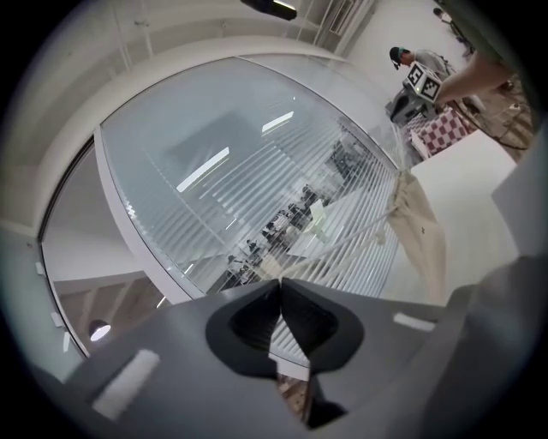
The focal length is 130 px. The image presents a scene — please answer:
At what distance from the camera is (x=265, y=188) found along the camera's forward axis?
1.302 feet

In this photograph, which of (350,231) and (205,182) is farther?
(350,231)

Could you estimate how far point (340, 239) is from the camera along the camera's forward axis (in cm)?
40.3

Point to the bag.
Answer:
[424,227]

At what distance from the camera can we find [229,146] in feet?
1.317

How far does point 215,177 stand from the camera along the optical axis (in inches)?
14.43

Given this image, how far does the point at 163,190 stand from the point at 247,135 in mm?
343

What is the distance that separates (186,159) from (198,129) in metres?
0.150

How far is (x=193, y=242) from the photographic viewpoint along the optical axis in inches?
12.03

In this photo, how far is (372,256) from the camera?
0.402 m

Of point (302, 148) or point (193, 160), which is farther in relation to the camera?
point (302, 148)

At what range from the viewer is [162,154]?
0.331m

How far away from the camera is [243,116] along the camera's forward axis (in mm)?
445

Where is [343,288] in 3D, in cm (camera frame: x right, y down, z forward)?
(21.9, 22.7, 35.4)

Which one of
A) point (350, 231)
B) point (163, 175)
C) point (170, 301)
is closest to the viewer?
point (170, 301)

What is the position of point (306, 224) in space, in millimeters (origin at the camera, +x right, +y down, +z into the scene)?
(100, 21, 397)

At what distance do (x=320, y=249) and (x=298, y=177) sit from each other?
0.822ft

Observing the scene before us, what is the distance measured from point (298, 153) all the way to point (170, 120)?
0.546 m
